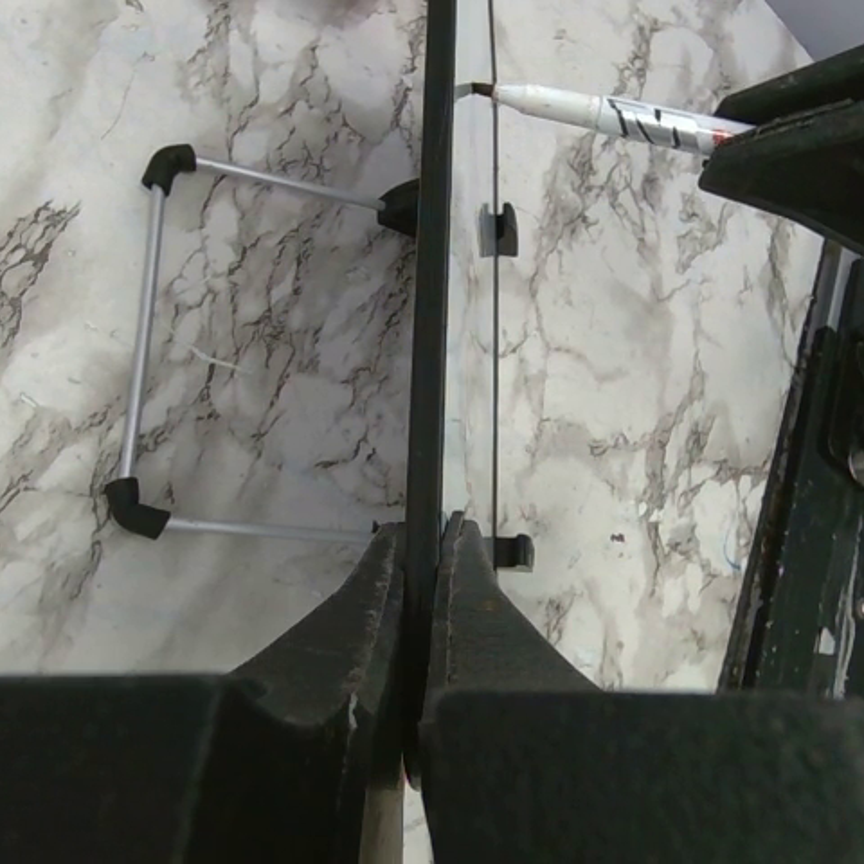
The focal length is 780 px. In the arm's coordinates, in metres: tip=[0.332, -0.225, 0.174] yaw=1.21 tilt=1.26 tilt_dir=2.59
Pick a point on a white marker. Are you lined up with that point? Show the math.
White marker: pixel (623, 117)
Where the gripper would land if lowered vertically: (211, 622)
Error right in the image ≈ 0.055 m
Error up in the image ≈ 0.120 m
Image right, in the arm's axes = (cos(yaw), sin(yaw)) = (cos(1.21), sin(1.21)) = (0.353, 0.936)
Image up, in the arm's axes = (-sin(yaw), cos(yaw)) = (-0.936, 0.353)
Move = error right × image right + error up × image up = 0.055 × (0.353, 0.936) + 0.120 × (-0.936, 0.353) = (-0.093, 0.094) m
New position = tip + move = (0.332, -0.225) + (-0.093, 0.094) = (0.239, -0.131) m
Distance to move = √((-0.093)² + 0.094²) = 0.132 m
Lined up (within 0.02 m)? 0.132 ≥ 0.02, so no
